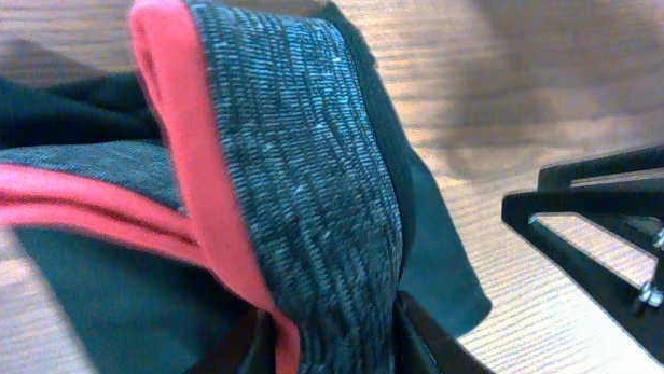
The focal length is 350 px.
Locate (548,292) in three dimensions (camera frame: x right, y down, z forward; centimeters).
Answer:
(14.9, 7.3, 23.7)

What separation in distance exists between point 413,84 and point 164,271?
174 mm

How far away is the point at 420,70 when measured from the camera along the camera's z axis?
0.722 feet

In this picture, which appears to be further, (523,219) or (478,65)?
(478,65)

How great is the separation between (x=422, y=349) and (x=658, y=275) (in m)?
0.108

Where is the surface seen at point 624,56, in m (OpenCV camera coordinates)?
(0.233, -0.104, 0.271)

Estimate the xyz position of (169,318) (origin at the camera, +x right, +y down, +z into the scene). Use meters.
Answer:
(-0.074, 0.060, 0.160)

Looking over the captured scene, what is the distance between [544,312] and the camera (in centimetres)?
23.5

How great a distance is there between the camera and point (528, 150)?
240 mm

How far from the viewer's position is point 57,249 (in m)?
0.152

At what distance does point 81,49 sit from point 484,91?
0.763ft

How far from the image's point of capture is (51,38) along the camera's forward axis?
16.7cm

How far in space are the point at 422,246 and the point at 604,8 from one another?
24.6 cm

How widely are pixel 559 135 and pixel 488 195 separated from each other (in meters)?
0.078

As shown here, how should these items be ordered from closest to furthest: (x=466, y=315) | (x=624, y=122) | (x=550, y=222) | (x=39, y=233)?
(x=39, y=233)
(x=466, y=315)
(x=550, y=222)
(x=624, y=122)

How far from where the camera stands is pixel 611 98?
0.264 metres

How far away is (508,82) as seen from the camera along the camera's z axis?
23.8 cm

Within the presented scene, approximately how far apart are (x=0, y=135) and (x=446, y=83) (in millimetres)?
228

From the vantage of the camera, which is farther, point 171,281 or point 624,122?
point 624,122

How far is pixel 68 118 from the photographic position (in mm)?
151

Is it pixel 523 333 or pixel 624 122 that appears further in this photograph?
pixel 624 122

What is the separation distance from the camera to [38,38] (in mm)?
166

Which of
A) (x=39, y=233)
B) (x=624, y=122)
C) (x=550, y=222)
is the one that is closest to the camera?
(x=39, y=233)
